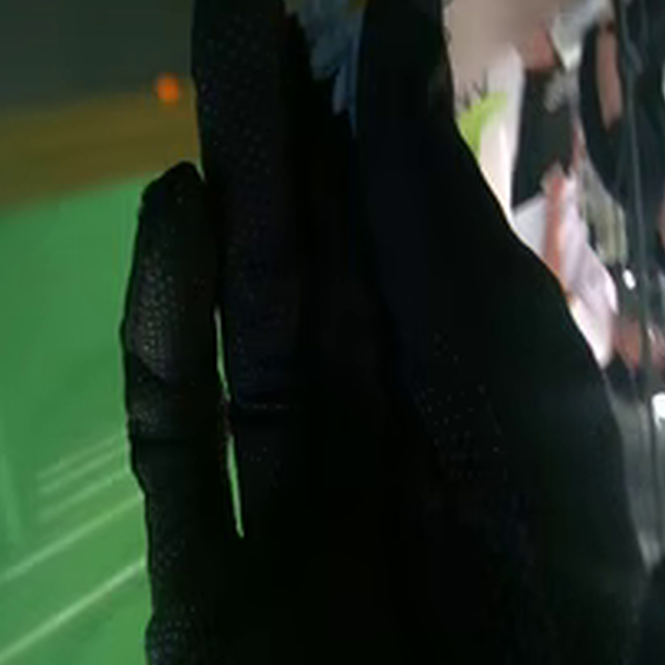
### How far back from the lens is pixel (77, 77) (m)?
Roughly 0.202 m from the viewpoint.

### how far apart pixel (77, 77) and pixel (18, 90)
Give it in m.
It comes to 0.028 m.

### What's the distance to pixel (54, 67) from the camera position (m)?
Its depth is about 0.191 m.

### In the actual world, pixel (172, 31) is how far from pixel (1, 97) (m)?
That's roughly 0.092 m.

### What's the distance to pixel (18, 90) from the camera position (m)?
Pixel (18, 90) sits about 0.194 m away.

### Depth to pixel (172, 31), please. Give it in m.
Estimated at 0.202 m.

